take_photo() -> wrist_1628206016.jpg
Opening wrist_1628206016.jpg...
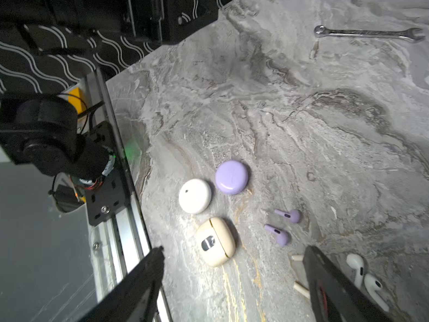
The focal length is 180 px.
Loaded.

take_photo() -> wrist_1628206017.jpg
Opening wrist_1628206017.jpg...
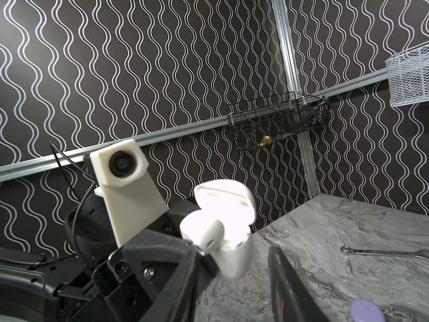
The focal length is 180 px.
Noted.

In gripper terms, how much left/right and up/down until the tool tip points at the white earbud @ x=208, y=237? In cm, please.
left 1.2 centimeters / up 0.8 centimeters
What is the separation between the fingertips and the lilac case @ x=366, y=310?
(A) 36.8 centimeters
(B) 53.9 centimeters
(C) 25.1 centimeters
A
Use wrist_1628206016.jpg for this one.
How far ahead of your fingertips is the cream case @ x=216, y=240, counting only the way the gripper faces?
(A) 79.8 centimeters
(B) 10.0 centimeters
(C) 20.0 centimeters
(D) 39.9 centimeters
B
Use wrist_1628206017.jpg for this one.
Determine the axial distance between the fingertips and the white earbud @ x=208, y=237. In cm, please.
0.5 centimeters
